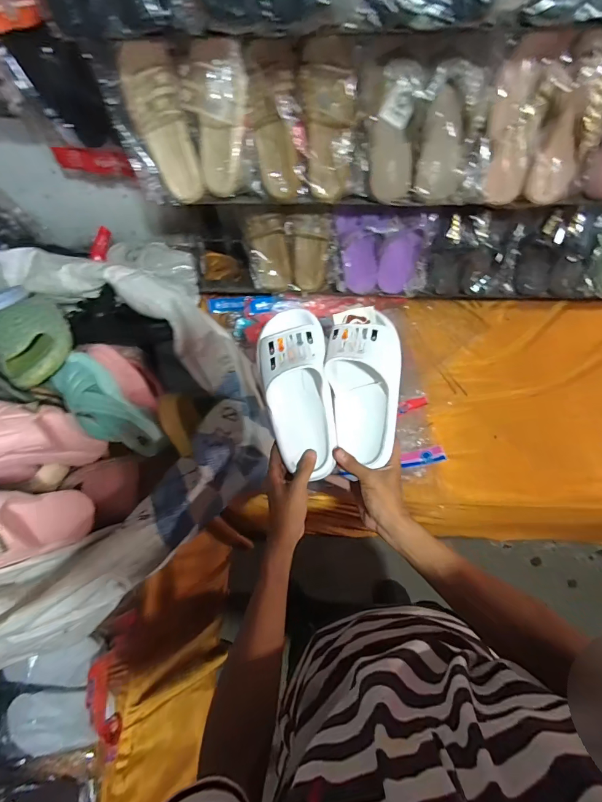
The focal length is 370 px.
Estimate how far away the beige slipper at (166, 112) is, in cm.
63.6
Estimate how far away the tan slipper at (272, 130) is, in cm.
62.2
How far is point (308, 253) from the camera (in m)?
0.84
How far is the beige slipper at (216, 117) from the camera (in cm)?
61.8
